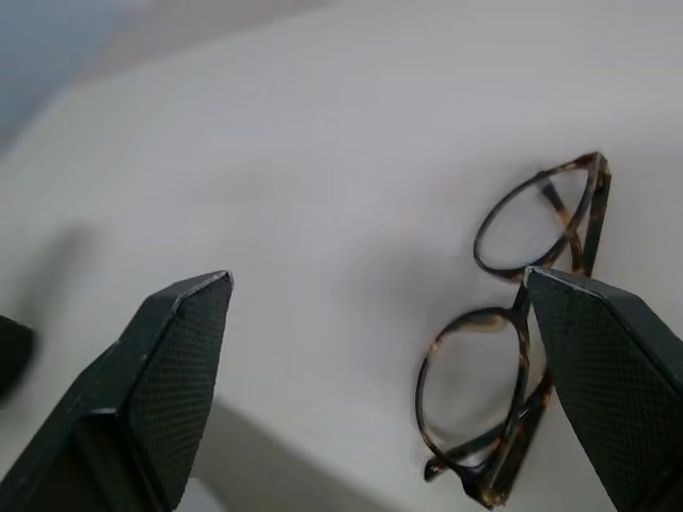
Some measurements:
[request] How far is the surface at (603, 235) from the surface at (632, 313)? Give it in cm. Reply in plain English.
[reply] They're about 10.9 cm apart.
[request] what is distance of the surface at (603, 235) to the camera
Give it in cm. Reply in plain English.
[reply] Depth: 16.3 cm.
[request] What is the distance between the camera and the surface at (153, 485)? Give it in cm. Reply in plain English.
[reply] Roughly 6.3 cm from the viewpoint.
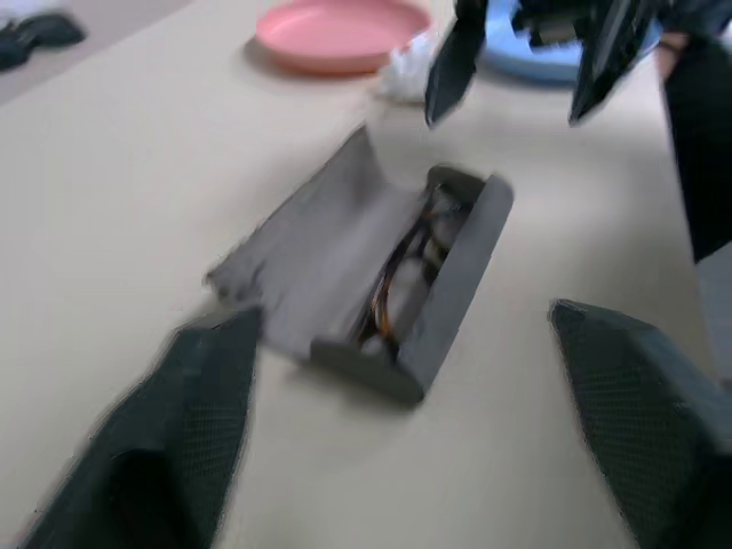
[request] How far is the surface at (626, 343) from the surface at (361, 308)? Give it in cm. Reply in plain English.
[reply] They're about 18.3 cm apart.
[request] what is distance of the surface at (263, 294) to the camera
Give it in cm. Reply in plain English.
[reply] Depth: 24.8 cm.
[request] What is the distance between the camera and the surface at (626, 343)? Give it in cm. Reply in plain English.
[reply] Roughly 7.3 cm from the viewpoint.
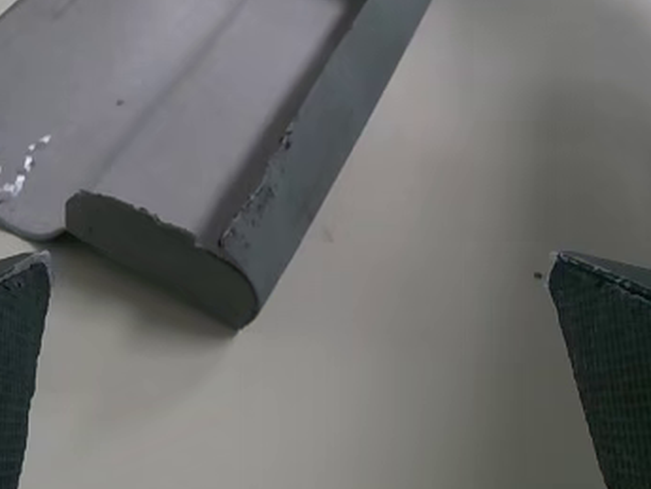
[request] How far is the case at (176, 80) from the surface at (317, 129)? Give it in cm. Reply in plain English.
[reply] They're about 7.0 cm apart.
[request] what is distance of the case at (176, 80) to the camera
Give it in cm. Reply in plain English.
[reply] Depth: 26.6 cm.
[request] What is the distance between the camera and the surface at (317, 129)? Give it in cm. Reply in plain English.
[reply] Roughly 22.6 cm from the viewpoint.
